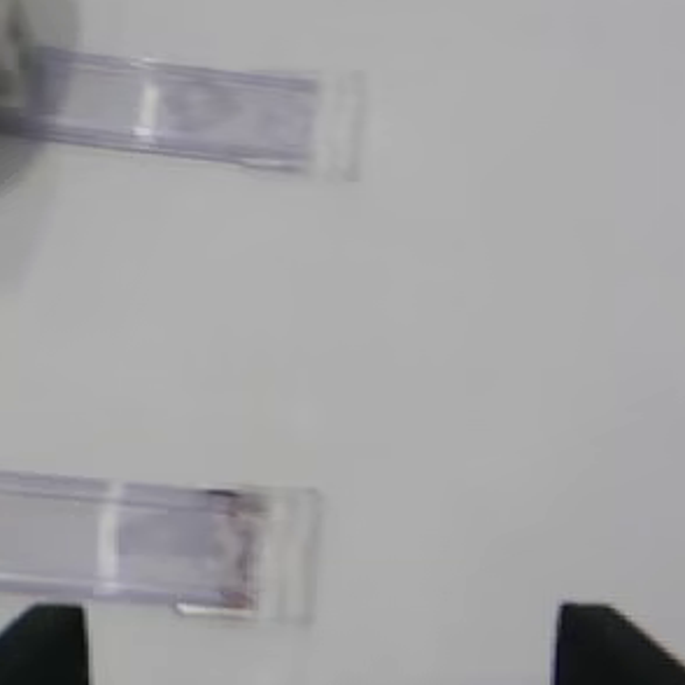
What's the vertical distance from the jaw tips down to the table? 18.6 centimeters
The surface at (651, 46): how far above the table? 0.0 centimeters
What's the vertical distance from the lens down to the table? 30.9 centimeters
